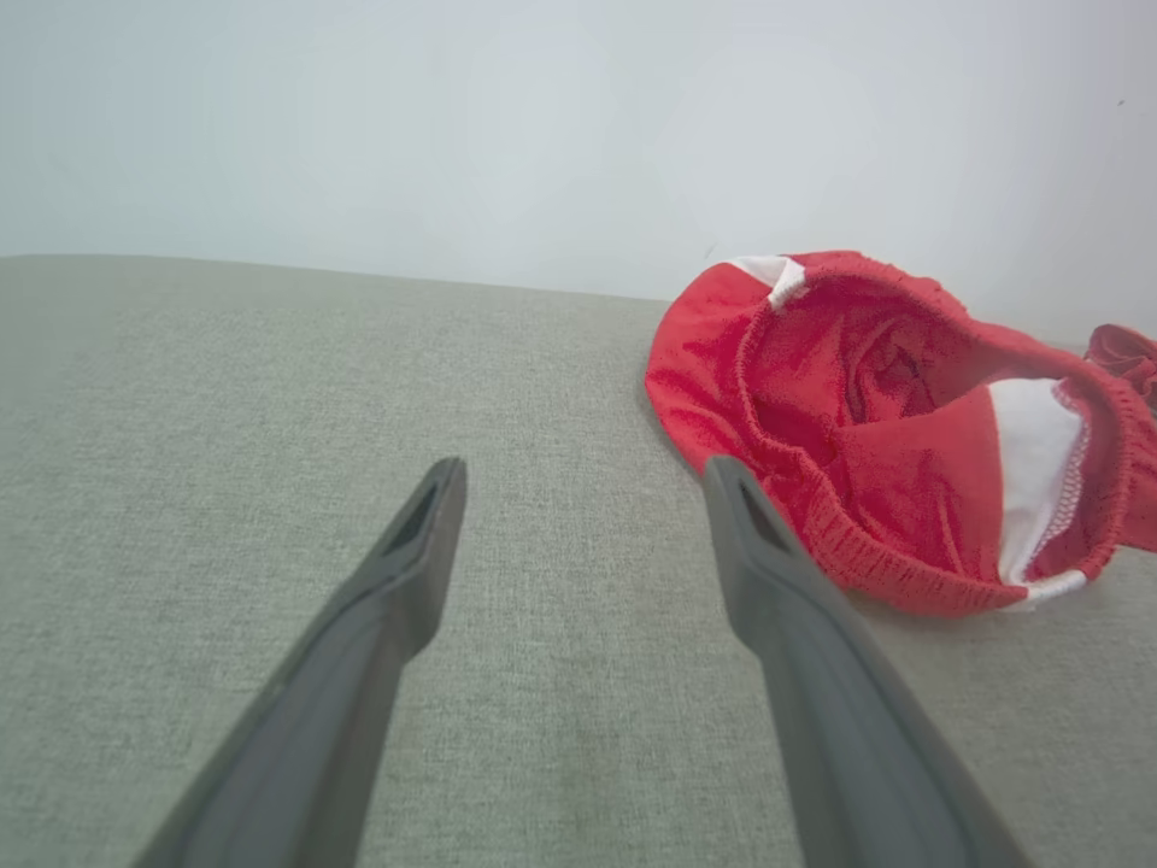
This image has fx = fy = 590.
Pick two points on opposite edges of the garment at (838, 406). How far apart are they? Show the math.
Real size ≈ 20.0 cm
Edge pixels: (666, 316), (1111, 551)
Apparent size = sqrt((1111 - 666)^2 + (551 - 316)^2) = 503 px
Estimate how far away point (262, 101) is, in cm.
47.4
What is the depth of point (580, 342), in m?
0.343
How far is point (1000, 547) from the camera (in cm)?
19.7
